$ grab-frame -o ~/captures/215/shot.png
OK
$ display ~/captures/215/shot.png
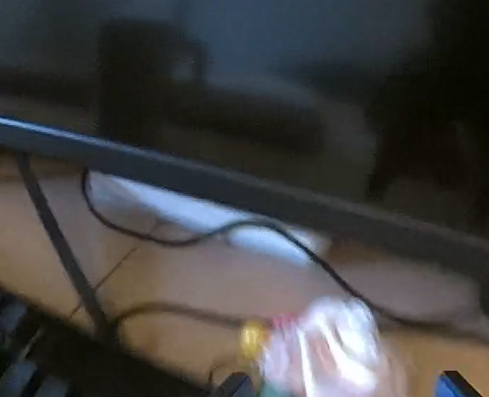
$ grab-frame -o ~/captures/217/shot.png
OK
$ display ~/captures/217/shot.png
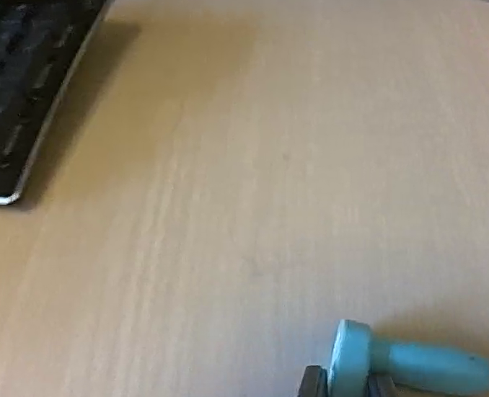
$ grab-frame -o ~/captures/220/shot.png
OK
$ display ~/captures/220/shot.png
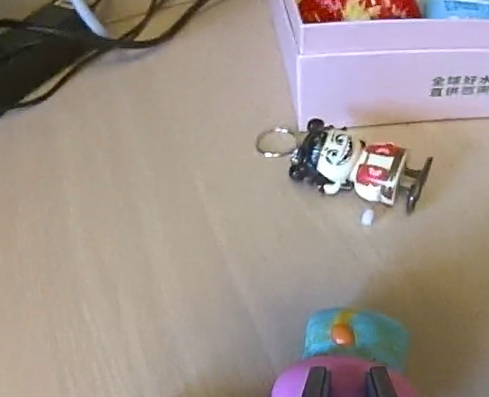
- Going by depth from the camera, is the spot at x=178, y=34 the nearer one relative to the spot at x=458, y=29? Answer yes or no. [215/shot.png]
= No
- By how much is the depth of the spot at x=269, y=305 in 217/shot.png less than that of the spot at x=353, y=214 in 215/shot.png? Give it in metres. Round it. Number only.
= 0.04
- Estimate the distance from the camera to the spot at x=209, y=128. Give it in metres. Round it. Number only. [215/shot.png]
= 0.25
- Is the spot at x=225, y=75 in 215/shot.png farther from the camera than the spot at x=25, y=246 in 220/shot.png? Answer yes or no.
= No
